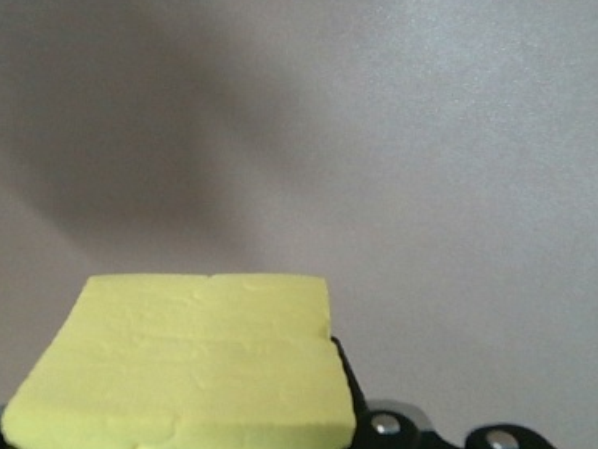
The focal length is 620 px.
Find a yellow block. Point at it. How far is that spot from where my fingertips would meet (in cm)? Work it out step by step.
Where the fingertips would meet: at (203, 361), depth ≈ 16.4 cm
Yellow block: at (185, 396), depth ≈ 11.1 cm
Forward = object depth − fingertip depth = 11.1 − 16.4 = -5.3 cm
Right of the fingertips ≈ 0.0 cm
Down from the fingertips ≈ -1.3 cm
Total distance = √(forward² + right² + down²) = √((-5.3)² + 0.0² + (-1.3)²) = 5.5 cm
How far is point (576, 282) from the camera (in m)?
0.25
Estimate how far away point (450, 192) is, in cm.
24.5
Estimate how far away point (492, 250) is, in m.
0.25
